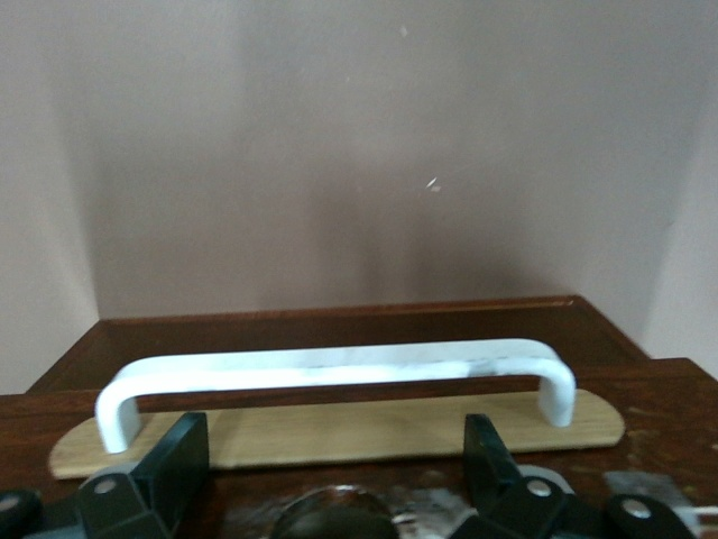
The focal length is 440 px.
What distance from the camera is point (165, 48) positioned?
0.239 meters

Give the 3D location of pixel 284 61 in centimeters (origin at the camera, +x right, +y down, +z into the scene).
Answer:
(-4.4, -12.0, 24.4)

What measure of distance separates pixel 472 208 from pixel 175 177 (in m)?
0.190

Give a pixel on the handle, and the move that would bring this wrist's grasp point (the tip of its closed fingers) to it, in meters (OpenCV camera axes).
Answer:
(338,372), offset (0.003, -0.031, -0.025)

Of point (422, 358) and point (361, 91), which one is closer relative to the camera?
point (422, 358)

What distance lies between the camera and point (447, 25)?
0.240 metres

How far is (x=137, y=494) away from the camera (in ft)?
0.333

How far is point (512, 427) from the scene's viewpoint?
16.1 centimetres

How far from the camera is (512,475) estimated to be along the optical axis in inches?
4.48

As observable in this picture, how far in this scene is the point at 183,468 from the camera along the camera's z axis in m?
0.131

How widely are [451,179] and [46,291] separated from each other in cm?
28.4

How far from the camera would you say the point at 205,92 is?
249 mm

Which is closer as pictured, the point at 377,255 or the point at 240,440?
the point at 240,440

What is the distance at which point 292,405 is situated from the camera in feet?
0.591

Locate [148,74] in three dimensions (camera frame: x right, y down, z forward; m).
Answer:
(-0.121, -0.113, 0.244)

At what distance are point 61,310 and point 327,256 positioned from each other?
19.1cm

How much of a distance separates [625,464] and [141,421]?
0.587 feet

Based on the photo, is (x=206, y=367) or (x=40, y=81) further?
(x=40, y=81)
